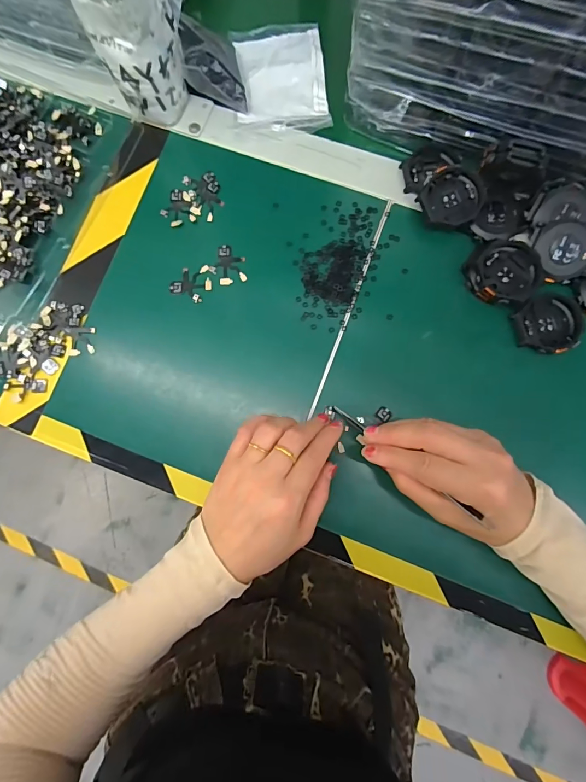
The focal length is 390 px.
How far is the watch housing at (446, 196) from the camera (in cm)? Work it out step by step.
Opposite edges: (416, 196), (486, 196)
Actual size ≈ 5.9 cm
Apparent size = 486 − 416 = 70 px
Distance = focal length × actual size ÷ apparent size = 390 × 5.9 ÷ 70 = 32.9 cm
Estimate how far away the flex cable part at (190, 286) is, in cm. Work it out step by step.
Opposite edges: (168, 286), (212, 286)
Actual size ≈ 3.7 cm
Apparent size = 212 − 168 = 44 px
Distance = focal length × actual size ÷ apparent size = 390 × 3.7 ÷ 44 = 32.8 cm
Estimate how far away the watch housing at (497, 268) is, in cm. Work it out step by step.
Opposite edges: (462, 271), (542, 271)
Actual size ≈ 6.6 cm
Apparent size = 542 − 462 = 80 px
Distance = focal length × actual size ÷ apparent size = 390 × 6.6 ÷ 80 = 32.2 cm
